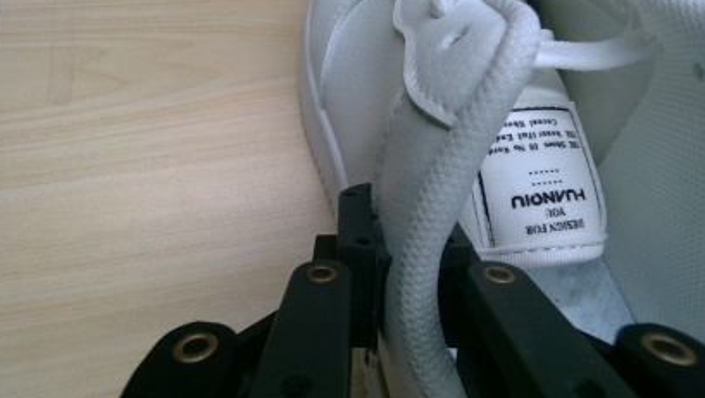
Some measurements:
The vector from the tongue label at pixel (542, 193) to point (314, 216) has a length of 8.5cm.
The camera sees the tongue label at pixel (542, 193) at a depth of 11.1cm.
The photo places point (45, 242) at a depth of 13.9cm.
